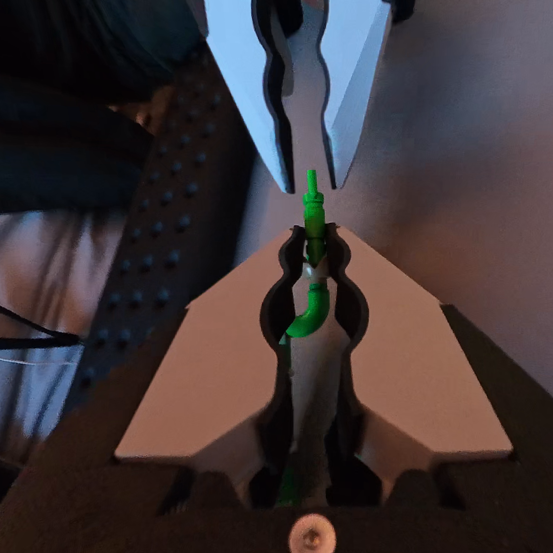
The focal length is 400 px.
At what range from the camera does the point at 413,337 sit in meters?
0.084

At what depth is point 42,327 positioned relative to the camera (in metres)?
0.305

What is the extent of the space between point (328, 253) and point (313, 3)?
0.480ft

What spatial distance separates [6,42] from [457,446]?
41.4 centimetres

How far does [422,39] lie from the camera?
0.624 feet

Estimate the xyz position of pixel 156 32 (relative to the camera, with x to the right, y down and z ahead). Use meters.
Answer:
(-0.090, -0.189, 0.315)

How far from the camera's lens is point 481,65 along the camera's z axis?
16.2cm

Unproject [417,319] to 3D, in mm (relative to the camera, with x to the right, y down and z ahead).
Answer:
(33, 10, 88)

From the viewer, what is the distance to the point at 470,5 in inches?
6.97

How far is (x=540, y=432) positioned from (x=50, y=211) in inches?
14.13

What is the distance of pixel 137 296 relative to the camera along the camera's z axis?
0.762 ft

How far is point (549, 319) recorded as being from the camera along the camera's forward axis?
115 millimetres

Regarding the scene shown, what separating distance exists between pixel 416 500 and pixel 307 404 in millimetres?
107

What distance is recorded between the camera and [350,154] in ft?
0.490

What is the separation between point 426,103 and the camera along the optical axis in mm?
174

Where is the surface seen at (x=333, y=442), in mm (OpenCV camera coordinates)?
(22, 61, 148)
